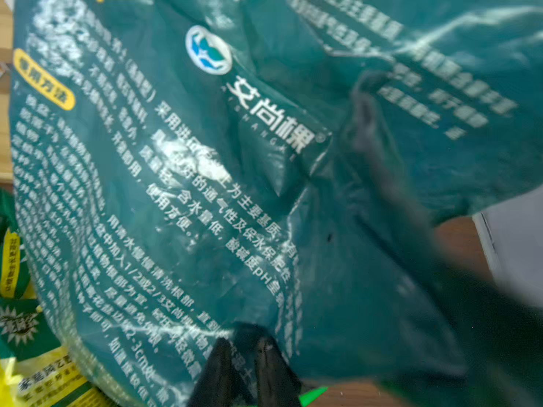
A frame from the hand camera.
- What does the arm have to do, in the gripper's frame, to bring its fingertips to the glossy green-and-pink fertilizer bag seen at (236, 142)?
- left 0.2 cm; up 7.1 cm; forward 1.8 cm
